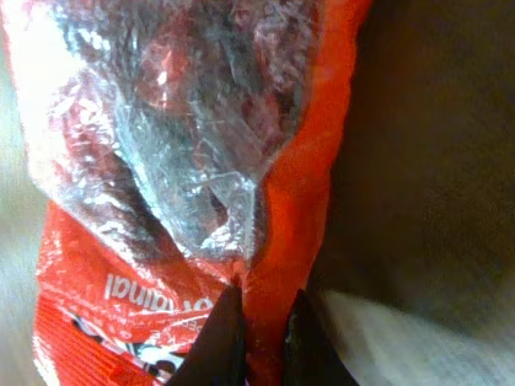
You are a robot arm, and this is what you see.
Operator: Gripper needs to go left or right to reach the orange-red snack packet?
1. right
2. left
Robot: 2. left
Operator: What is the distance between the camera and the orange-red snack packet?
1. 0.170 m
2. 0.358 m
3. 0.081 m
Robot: 3. 0.081 m
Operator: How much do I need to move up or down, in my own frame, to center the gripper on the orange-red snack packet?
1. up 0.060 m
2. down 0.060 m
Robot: 1. up 0.060 m
